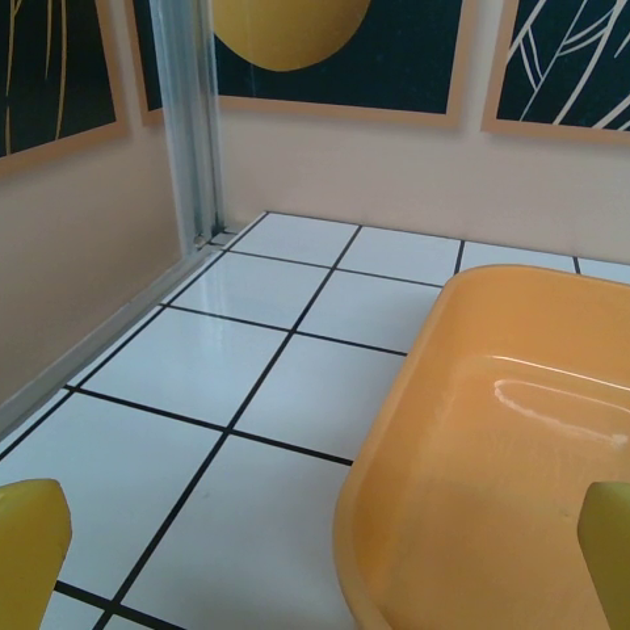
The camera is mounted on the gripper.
- On which side, left or right, of the fingers is the orange tub near (x=545, y=383)?
- Right
- How far does the hand have to reach forward to get level with the orange tub near (x=545, y=383)? No need to be exact.
- 20 centimeters
